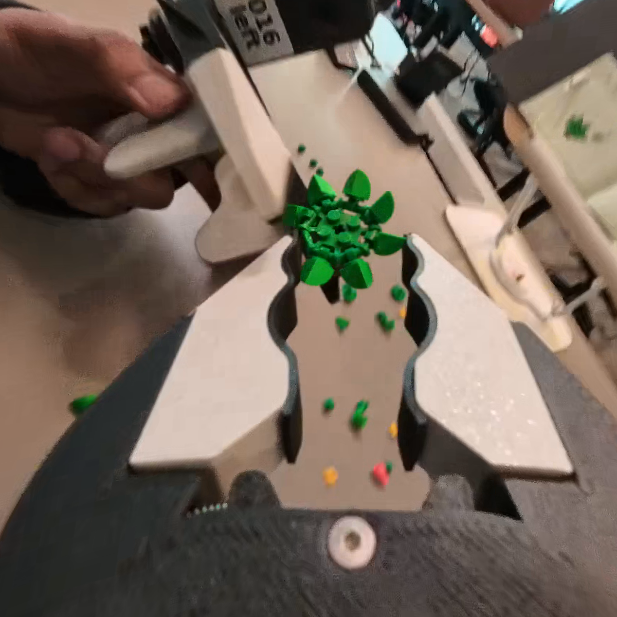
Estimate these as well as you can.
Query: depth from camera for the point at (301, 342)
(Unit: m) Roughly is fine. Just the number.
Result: 0.28
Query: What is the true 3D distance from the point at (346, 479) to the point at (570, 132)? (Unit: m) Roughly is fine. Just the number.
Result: 0.41
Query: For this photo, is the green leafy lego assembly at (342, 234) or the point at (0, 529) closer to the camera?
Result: green leafy lego assembly at (342, 234)
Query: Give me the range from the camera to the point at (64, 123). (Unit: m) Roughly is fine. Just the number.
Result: 0.20
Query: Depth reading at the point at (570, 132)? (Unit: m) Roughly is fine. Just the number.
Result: 0.38
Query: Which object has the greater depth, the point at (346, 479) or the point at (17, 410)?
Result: point at (346, 479)
